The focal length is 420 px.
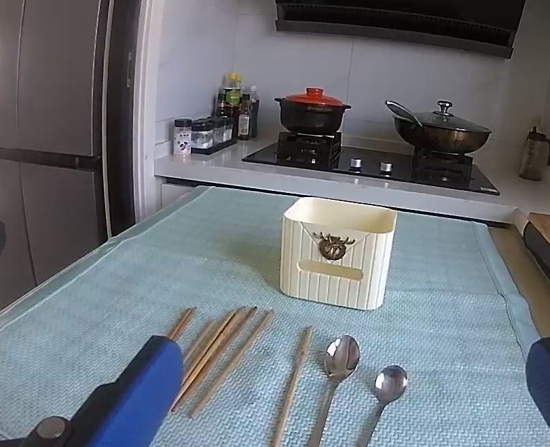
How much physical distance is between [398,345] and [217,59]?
4.293 ft

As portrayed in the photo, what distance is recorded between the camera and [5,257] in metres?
1.541

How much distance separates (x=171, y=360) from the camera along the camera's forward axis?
0.366 feet

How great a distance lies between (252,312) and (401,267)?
1.017 ft

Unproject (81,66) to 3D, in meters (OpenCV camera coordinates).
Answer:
(-0.622, -0.472, 1.136)

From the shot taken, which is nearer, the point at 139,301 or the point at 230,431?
the point at 230,431

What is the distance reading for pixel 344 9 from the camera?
4.385ft

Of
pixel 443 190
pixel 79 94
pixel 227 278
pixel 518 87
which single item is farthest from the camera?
pixel 518 87

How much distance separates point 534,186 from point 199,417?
127.9 centimetres

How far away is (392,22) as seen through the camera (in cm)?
131.9

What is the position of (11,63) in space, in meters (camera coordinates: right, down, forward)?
(-1.006, -0.564, 1.238)

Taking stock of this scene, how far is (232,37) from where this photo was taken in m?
1.566

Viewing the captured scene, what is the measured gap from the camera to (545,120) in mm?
1295

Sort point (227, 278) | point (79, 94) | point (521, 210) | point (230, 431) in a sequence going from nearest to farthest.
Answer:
point (230, 431)
point (227, 278)
point (521, 210)
point (79, 94)

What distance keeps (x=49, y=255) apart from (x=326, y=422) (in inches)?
53.84

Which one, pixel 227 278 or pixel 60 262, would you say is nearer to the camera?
pixel 227 278

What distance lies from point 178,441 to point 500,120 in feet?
5.022

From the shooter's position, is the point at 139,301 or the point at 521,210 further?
the point at 521,210

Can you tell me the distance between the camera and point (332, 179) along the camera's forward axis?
1103mm

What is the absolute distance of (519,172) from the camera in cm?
134.7

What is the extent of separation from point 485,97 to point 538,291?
3.294 ft

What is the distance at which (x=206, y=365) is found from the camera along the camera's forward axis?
478 millimetres

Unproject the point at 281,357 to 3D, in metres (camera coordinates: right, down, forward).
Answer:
(0.004, 0.164, 0.497)
